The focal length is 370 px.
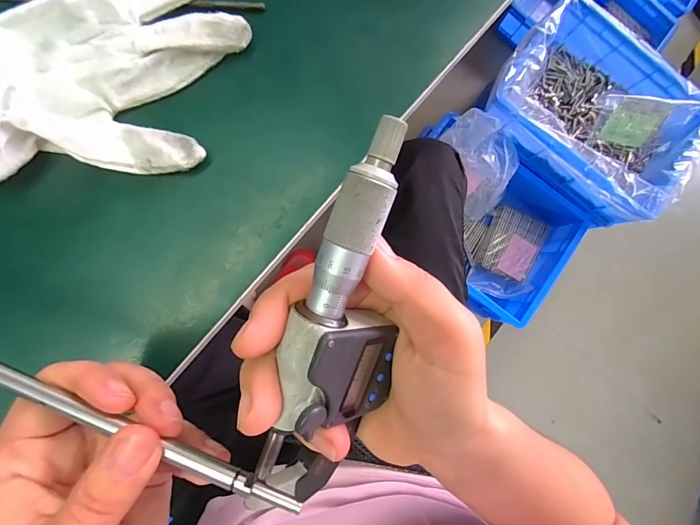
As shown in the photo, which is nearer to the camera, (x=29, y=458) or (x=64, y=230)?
(x=29, y=458)

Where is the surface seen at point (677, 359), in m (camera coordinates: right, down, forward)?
(1.015, 0.298, 1.105)

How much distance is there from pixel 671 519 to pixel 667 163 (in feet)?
3.82

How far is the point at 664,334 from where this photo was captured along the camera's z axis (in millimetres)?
1148

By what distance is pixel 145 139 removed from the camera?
21.3cm

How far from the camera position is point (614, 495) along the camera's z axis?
1.29 metres

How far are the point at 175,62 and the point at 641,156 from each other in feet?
2.95

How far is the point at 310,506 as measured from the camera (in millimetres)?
286

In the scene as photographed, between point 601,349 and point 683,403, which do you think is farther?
point 601,349

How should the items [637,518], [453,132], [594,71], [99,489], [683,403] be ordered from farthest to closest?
[637,518]
[683,403]
[594,71]
[453,132]
[99,489]

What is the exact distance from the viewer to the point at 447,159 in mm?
468

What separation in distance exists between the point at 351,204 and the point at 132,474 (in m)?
0.12

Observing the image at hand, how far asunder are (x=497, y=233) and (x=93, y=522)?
0.85 m

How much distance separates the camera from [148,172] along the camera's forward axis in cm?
21.9

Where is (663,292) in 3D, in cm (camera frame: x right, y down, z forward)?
(101.2, 9.7, 114.9)

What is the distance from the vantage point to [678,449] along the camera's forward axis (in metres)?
1.07

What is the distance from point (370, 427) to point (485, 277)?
733 millimetres

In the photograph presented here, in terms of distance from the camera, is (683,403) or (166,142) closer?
(166,142)

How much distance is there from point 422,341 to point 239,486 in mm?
86

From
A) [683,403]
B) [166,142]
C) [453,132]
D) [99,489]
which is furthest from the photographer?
[683,403]

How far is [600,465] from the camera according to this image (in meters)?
1.29

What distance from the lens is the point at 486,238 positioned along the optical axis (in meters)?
0.85

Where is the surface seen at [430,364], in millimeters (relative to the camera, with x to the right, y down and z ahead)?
(30, 38, 136)
